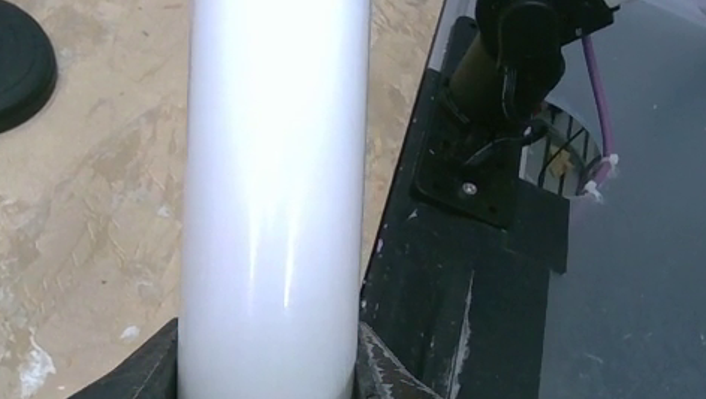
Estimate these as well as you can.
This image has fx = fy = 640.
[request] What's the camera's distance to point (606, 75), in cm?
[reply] around 57cm
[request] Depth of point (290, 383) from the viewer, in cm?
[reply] around 10cm
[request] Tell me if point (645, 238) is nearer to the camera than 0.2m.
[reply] no
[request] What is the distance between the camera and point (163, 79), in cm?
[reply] around 42cm
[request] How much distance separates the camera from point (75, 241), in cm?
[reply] around 33cm
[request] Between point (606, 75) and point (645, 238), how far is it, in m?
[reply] around 0.17m
